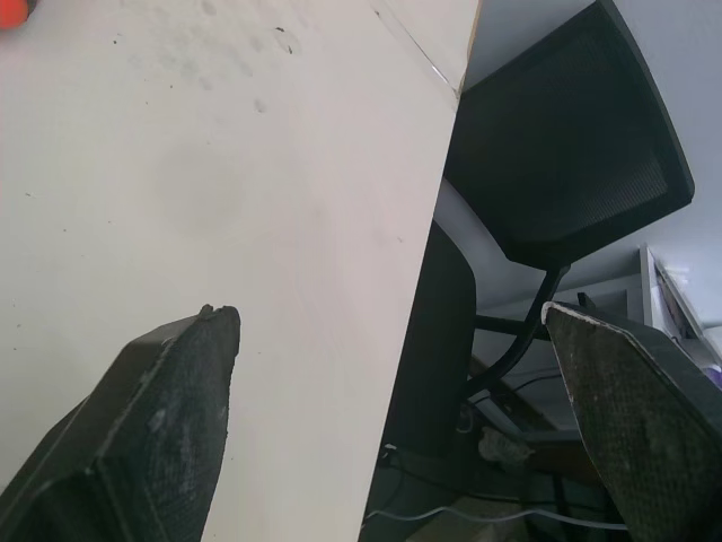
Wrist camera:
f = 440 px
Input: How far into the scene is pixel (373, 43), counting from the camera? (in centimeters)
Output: 30.7 centimeters or so.
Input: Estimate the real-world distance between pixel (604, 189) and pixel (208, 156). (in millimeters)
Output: Best guess: 810 millimeters.
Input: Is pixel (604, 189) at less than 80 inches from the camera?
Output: yep
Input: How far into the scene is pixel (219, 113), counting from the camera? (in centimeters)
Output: 19.8 centimeters from the camera.
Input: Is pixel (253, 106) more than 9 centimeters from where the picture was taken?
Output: yep
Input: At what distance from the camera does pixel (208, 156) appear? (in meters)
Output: Pixel (208, 156) sits about 0.187 meters away.
